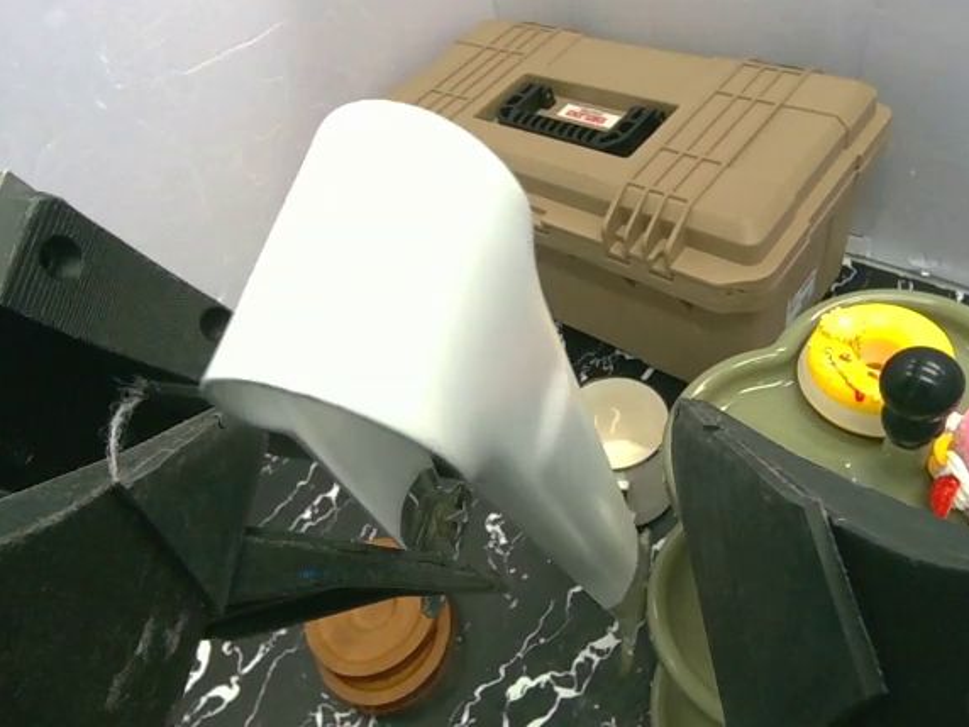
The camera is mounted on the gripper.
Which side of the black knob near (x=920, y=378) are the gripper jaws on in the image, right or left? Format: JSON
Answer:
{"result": "left"}
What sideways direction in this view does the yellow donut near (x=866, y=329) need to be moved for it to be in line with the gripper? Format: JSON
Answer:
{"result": "left"}
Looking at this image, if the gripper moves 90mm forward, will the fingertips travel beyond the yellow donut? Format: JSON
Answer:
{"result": false}
